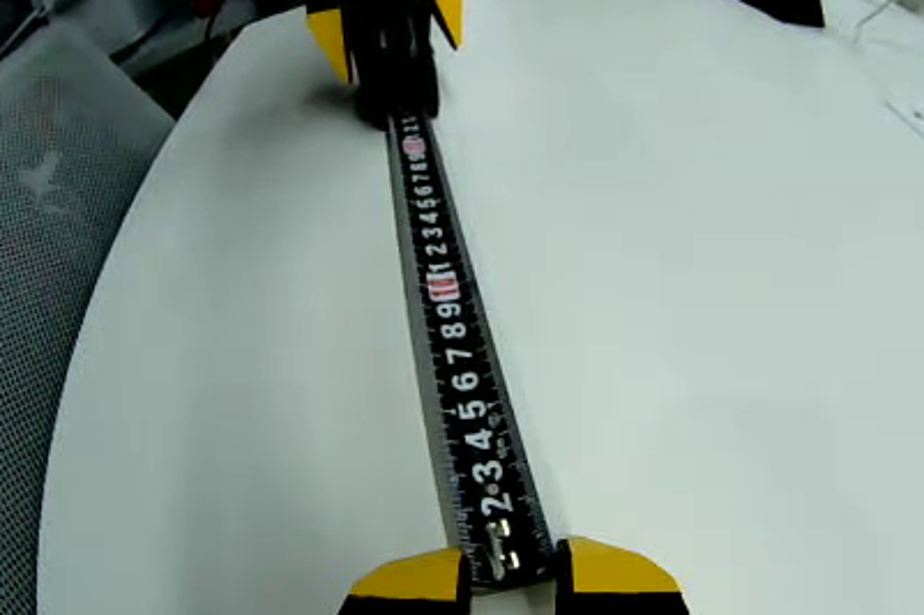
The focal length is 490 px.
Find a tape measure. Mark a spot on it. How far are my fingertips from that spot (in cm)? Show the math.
Where the fingertips would meet: pixel (528, 529), depth: about 12.5 cm
Tape measure: pixel (487, 480), depth: about 13.0 cm
Forward = object depth - fingertip depth = 13.0 - 12.5 = 0.5 cm
Right of the fingertips: about -1.1 cm
Down from the fingertips: about -1.3 cm
Distance = sqrt(forward^2 + right^2 + down^2) = sqrt(0.5^2 + (-1.1)^2 + (-1.3)^2) = 1.8 cm
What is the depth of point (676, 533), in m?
0.127
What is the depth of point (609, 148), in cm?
23.7
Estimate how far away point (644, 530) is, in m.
0.129
